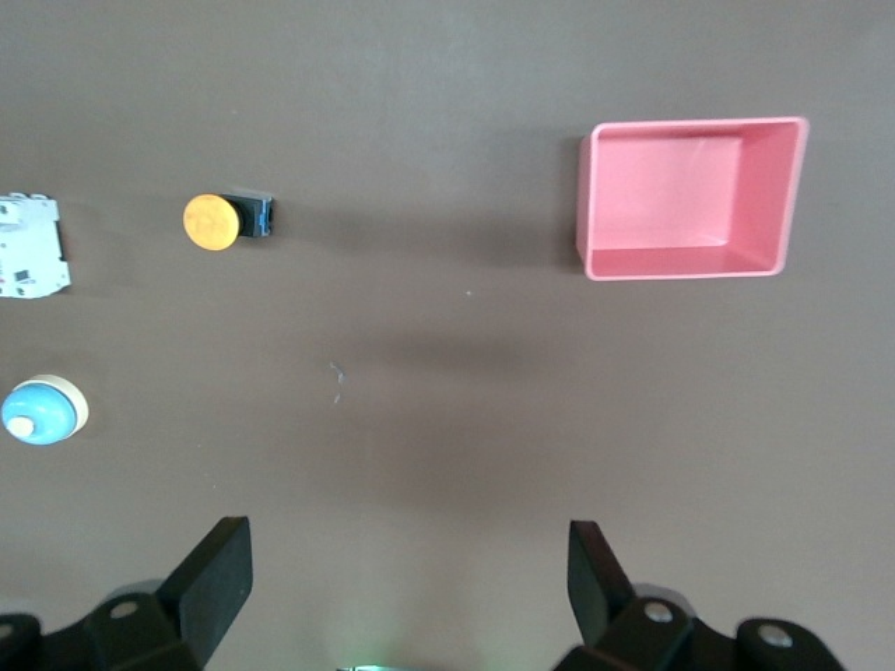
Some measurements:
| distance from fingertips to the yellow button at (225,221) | 29.6 centimeters |
